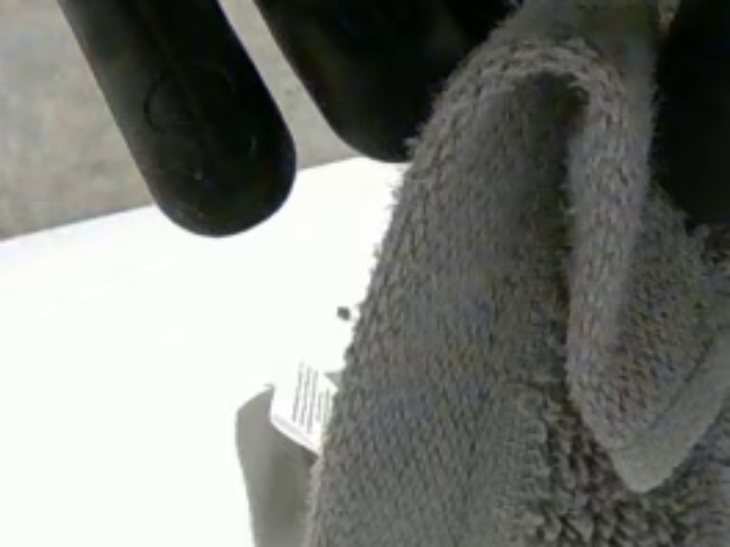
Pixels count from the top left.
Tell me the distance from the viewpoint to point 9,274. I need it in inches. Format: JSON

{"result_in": 23.5}

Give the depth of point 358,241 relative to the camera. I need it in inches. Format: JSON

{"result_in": 21.9}

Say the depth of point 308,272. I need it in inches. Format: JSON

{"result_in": 20.6}

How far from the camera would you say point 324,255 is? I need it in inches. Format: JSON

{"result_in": 21.4}

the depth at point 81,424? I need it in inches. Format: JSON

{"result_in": 16.4}

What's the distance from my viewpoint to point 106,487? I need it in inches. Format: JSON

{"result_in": 14.7}

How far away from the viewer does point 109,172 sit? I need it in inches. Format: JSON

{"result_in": 26.6}

